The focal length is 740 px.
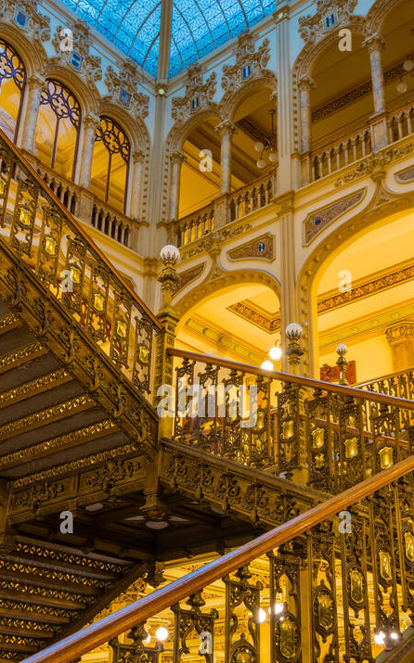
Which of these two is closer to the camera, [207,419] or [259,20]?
[207,419]

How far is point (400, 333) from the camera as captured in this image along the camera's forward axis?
15.6 m

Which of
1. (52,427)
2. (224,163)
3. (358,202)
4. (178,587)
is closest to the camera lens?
(178,587)

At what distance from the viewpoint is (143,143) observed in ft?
51.0

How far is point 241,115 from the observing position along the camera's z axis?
52.1 feet

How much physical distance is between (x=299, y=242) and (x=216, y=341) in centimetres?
464

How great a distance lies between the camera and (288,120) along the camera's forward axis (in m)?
13.8

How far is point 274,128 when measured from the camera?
663 inches

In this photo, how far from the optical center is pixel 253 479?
19.2ft

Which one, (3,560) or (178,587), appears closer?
(178,587)

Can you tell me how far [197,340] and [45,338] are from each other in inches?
450

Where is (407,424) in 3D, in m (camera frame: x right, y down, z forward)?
(1.91, 0.89, 7.02)

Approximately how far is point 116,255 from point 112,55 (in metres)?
4.56

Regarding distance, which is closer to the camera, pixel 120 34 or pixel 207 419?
pixel 207 419

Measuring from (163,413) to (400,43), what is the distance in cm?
1167

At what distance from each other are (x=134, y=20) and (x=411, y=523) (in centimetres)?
1410

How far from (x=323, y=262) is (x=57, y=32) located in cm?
678

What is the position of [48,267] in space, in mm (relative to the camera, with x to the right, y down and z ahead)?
(-1092, -424, 5258)

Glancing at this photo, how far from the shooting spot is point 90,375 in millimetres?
5159

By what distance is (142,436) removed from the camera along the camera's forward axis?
541cm

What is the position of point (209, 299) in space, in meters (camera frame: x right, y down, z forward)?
(0.04, -0.55, 13.65)

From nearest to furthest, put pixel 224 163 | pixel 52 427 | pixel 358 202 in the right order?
pixel 52 427, pixel 358 202, pixel 224 163

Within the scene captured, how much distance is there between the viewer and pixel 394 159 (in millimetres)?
11875
